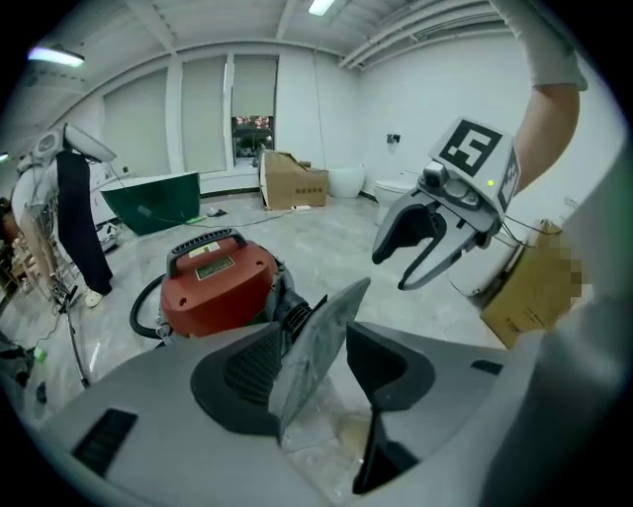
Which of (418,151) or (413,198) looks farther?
(418,151)

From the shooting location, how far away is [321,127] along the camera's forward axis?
220.1 cm

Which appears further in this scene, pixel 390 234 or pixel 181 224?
pixel 181 224

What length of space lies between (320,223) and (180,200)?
145.3cm

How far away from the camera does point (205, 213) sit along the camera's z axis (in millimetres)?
1542

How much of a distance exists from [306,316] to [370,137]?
9.700ft

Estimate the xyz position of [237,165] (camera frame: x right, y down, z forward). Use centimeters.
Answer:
(-134.8, -148.0, 223.5)

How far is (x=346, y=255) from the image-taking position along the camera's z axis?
3.279 feet

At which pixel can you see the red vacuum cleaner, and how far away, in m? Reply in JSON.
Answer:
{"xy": [214, 281], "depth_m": 0.184}

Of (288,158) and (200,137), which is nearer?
(288,158)

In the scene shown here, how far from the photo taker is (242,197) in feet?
6.986

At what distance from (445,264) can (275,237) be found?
3.682 feet

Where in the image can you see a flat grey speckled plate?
(311, 352)

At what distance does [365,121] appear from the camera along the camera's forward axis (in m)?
2.095

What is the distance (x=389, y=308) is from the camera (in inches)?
25.81

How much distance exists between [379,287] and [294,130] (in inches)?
107.39

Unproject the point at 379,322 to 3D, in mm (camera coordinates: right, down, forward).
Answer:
(285, 319, 594)

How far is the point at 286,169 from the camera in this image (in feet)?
4.807

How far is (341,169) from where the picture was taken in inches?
85.86

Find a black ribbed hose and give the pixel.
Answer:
(137, 303)
